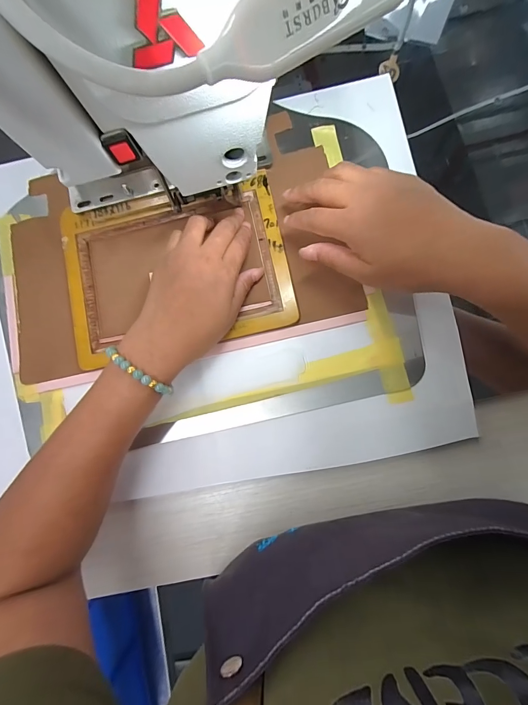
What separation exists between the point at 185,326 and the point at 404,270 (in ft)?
0.58

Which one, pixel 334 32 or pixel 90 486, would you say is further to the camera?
pixel 90 486

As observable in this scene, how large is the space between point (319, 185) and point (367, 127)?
14.9 cm

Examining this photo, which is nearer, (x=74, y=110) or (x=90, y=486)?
(x=74, y=110)

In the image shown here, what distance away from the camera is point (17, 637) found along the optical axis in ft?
0.68

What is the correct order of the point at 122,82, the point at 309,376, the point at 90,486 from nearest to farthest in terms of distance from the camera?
the point at 122,82 < the point at 90,486 < the point at 309,376

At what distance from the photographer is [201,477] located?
32.5 cm

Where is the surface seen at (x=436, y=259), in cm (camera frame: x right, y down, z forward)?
(12.2, -6.6, 23.3)

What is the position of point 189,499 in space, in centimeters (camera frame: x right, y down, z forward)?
(-7.4, 14.4, 32.3)

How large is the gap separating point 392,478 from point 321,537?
0.12 meters

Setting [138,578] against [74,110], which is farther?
[138,578]

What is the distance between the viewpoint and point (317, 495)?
1.043 ft

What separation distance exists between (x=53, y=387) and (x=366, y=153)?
408 millimetres

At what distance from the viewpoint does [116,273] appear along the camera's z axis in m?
0.35

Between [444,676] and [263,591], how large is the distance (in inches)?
3.88

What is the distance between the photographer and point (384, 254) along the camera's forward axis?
0.802ft

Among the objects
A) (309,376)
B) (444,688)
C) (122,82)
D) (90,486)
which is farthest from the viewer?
(309,376)

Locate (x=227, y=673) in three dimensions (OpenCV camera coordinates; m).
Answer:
(-0.019, 0.167, 0.171)

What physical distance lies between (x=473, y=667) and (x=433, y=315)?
9.96 inches

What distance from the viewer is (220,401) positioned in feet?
1.08

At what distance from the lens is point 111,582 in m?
0.32

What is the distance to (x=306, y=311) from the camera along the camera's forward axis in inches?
12.91

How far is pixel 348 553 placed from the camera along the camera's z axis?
0.20 metres
